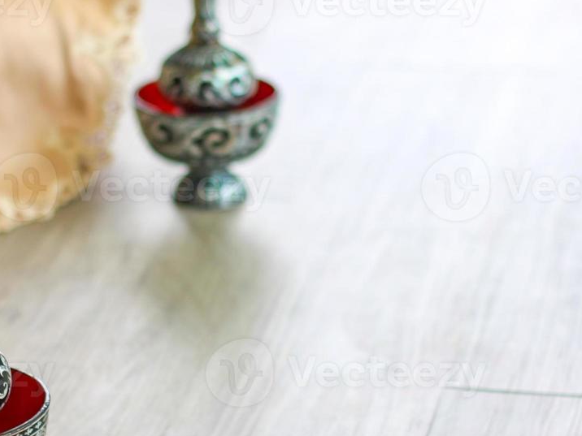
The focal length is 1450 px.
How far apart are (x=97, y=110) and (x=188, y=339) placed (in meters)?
0.64

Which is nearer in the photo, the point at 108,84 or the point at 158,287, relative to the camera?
the point at 158,287

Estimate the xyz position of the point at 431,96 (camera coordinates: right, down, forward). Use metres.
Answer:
(0.25, -0.22, 2.62)

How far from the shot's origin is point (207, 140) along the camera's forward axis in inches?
83.3

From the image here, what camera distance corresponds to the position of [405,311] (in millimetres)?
1900

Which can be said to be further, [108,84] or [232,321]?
[108,84]

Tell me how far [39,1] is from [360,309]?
0.83 m

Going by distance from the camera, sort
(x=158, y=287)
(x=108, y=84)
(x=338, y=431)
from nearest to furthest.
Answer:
(x=338, y=431) < (x=158, y=287) < (x=108, y=84)

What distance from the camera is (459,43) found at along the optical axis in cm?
287

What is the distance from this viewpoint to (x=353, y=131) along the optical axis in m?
2.49

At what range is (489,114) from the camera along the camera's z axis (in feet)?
8.33

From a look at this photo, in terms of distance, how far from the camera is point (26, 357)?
1.80m

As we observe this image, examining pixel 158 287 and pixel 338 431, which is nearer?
pixel 338 431

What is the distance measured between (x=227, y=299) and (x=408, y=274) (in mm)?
255

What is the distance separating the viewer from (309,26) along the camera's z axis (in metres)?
2.98

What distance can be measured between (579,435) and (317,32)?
1.51 meters

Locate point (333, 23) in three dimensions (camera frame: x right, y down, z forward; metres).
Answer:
(0.09, -0.40, 3.00)

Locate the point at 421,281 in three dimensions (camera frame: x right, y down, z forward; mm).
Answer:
(178, 86, 1980)

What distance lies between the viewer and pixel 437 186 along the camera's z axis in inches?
89.4

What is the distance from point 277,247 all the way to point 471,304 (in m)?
0.32

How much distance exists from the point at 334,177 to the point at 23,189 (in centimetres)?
49

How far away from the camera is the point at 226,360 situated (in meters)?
1.78

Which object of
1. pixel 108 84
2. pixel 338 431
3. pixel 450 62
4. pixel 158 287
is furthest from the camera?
pixel 450 62
